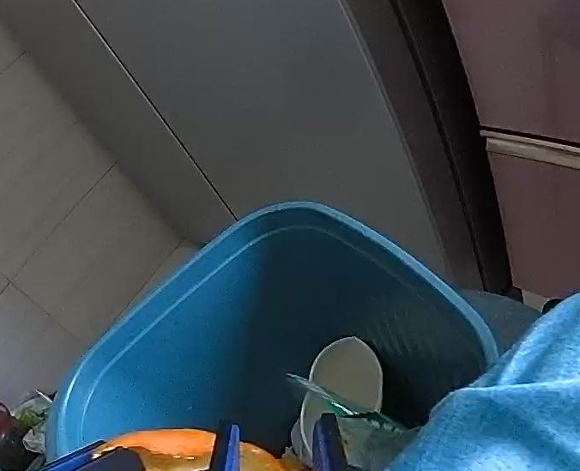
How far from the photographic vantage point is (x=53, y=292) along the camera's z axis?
1.271 m

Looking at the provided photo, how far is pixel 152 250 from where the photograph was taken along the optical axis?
144.5 centimetres

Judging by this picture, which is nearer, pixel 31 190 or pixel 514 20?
pixel 514 20

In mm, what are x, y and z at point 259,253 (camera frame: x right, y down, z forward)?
(-17, 10, 297)

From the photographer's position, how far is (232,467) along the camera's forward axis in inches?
3.84

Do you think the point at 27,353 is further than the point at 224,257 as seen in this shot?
Yes

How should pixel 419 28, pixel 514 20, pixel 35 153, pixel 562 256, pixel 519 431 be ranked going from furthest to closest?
pixel 35 153, pixel 562 256, pixel 419 28, pixel 514 20, pixel 519 431

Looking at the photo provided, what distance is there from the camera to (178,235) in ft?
4.792

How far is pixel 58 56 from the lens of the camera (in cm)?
98.4

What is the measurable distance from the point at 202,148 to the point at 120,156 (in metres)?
0.412

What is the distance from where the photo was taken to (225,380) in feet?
1.071

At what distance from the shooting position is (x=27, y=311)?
122.6 cm

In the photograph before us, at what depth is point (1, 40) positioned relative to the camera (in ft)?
3.409

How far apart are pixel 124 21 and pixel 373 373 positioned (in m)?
0.666

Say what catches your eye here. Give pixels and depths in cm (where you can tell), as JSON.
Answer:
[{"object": "wrapper", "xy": [357, 425]}, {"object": "peel", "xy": [198, 460]}, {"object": "cup", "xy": [348, 374], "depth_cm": 31.8}, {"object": "bin", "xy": [129, 331], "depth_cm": 28.1}]

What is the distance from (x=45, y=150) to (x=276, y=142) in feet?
2.333

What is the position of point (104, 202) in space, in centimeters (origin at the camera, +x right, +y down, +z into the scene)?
(-48.3, -9.6, 132.2)

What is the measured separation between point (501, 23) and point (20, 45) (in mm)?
1040
